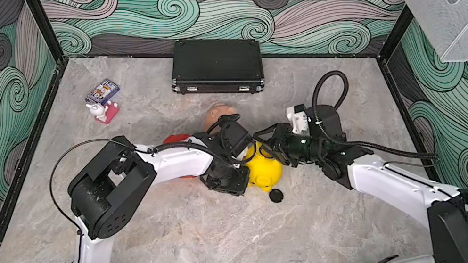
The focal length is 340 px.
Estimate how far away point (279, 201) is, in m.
0.89
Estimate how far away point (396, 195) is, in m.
0.54
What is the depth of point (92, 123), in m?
1.05
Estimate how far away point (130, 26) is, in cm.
123.0
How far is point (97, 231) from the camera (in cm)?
48.3
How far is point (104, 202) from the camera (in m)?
0.50
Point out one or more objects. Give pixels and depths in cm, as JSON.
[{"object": "clear plastic holder", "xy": [448, 4], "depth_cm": 81.7}, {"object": "card box", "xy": [106, 88], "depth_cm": 112.2}, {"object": "black case", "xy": [207, 66], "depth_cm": 116.4}]
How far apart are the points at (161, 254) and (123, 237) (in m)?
0.10
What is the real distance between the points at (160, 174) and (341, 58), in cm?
93.3
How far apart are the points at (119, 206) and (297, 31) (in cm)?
92.4
